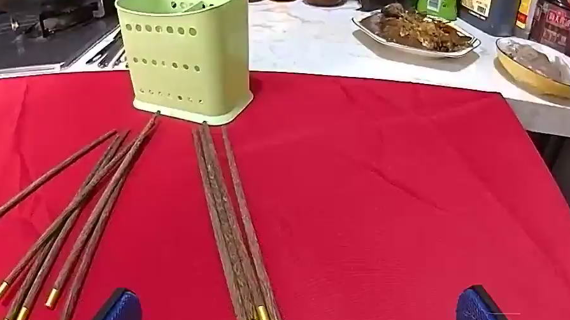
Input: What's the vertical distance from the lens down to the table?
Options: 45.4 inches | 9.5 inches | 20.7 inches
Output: 9.5 inches
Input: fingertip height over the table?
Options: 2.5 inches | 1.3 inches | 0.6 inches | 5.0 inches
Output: 5.0 inches
